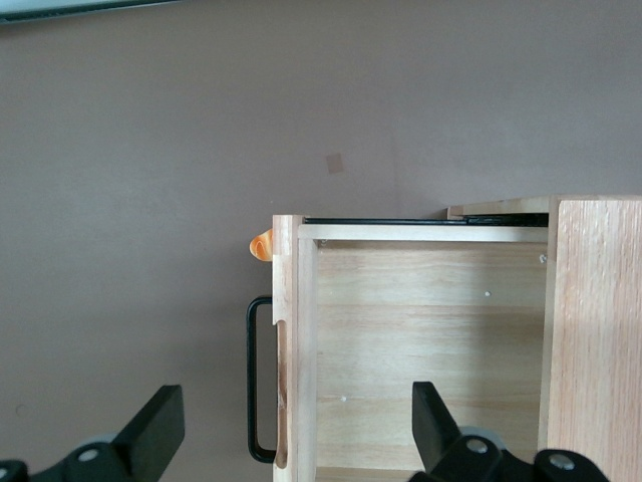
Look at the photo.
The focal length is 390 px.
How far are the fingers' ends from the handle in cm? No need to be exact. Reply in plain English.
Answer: 27 cm away.
